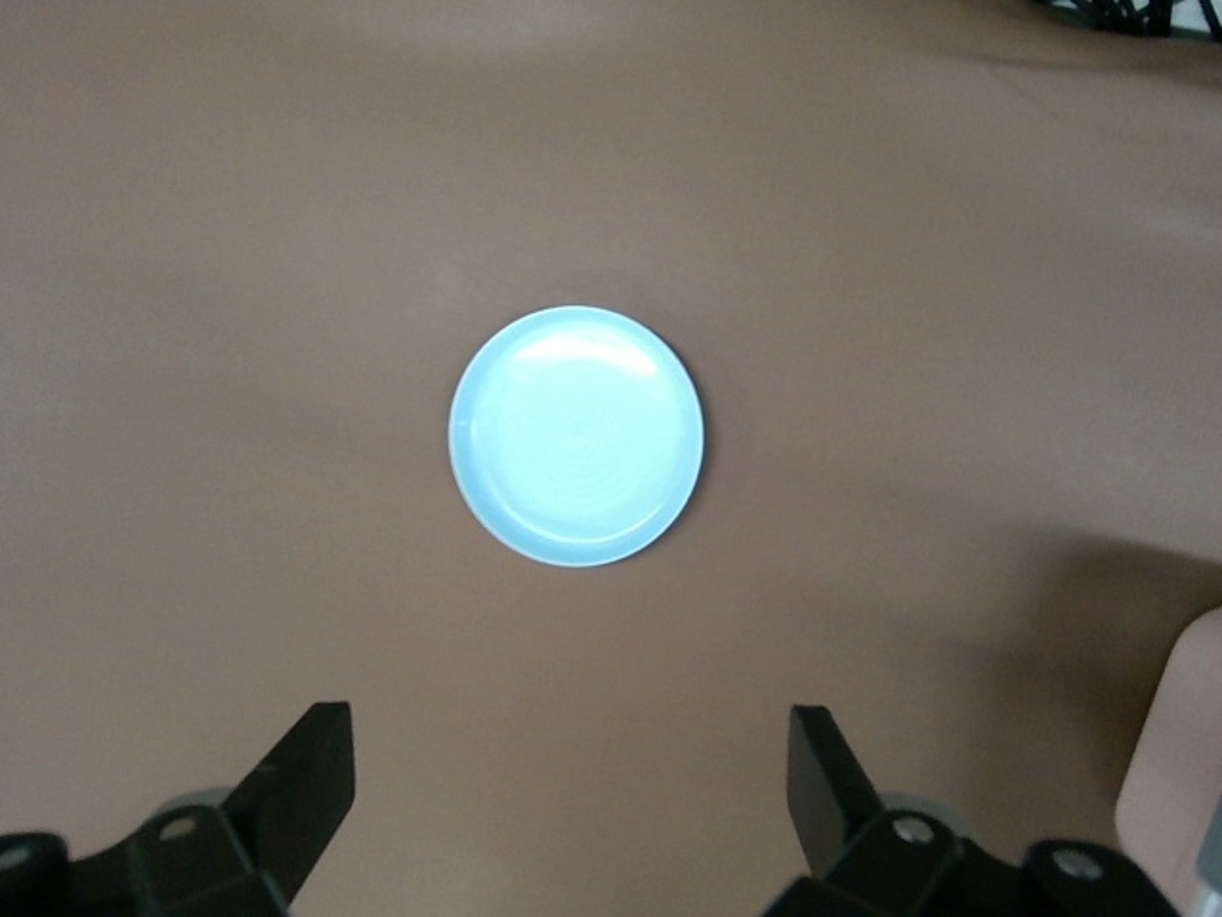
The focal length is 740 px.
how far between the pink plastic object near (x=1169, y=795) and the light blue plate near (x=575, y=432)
0.428 metres

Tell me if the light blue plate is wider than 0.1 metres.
Yes

